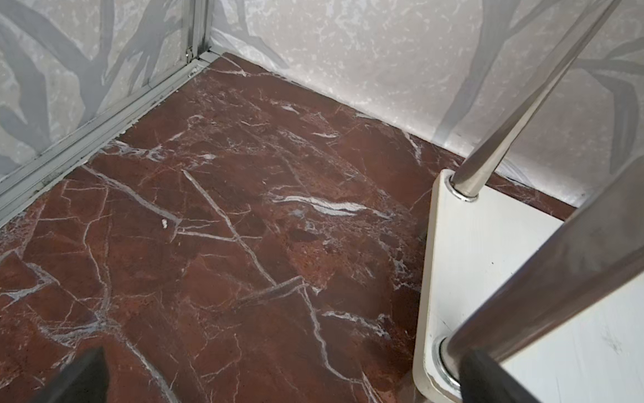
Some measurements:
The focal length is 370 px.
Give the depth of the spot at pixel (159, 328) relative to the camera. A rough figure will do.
26 cm
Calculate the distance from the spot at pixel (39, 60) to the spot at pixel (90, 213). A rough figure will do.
16 cm
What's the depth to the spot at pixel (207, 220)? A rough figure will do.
33 cm
